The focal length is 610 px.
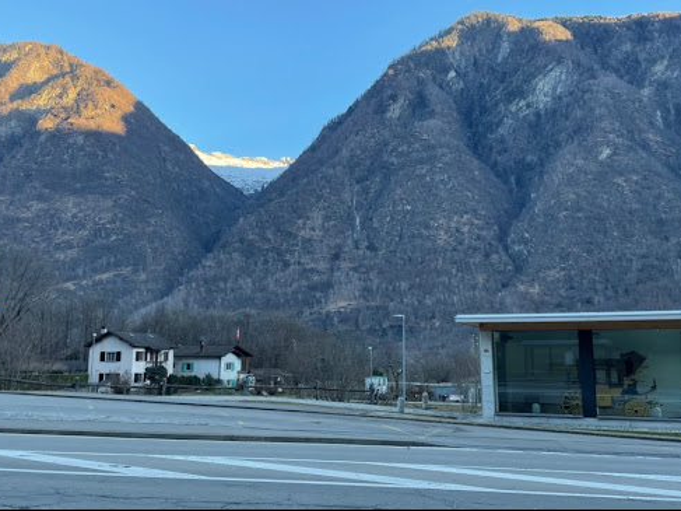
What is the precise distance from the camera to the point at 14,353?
53.7 meters

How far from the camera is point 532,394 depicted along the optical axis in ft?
82.1

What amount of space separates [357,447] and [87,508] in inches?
310

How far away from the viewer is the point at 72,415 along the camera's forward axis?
2031 cm

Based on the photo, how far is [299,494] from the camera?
26.5 ft

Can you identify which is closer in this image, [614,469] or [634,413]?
[614,469]

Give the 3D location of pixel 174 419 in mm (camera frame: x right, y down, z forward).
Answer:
(-5370, 5285, 19788)

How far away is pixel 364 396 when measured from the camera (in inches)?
1761

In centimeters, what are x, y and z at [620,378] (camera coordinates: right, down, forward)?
(1120, 492, 2422)

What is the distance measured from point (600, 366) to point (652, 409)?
246cm

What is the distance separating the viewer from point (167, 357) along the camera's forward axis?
245 ft

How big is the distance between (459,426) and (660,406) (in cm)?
841

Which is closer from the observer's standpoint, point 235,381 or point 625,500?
point 625,500

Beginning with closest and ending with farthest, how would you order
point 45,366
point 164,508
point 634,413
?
1. point 164,508
2. point 634,413
3. point 45,366

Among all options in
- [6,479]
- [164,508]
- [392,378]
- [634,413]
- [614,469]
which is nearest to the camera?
[164,508]

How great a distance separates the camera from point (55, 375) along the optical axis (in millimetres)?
58296

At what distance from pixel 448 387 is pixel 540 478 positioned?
5633 centimetres

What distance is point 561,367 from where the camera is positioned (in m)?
24.7

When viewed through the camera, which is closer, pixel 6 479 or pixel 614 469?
pixel 6 479

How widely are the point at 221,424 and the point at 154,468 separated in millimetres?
8791

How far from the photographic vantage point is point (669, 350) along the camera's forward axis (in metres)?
23.9

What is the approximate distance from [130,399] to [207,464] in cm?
2187

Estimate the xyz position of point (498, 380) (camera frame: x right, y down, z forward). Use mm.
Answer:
(6601, 5190, 25340)
